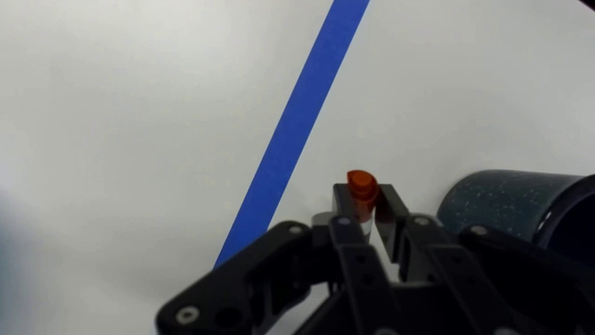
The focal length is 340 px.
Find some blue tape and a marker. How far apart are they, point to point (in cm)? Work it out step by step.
Blue tape: at (298, 105), depth ≈ 24.0 cm
Marker: at (362, 183), depth ≈ 16.1 cm
Difference in the image plane ≈ 6.0 cm
Depth difference = 24.0 - 16.1 = 7.9 cm
Straight-line distance = sqrt(difference in the image plane^2 + depth difference^2) = sqrt(6.0^2 + 7.9^2) = 9.9 cm
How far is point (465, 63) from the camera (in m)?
0.263
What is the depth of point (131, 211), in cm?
22.4
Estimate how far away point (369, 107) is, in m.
0.251
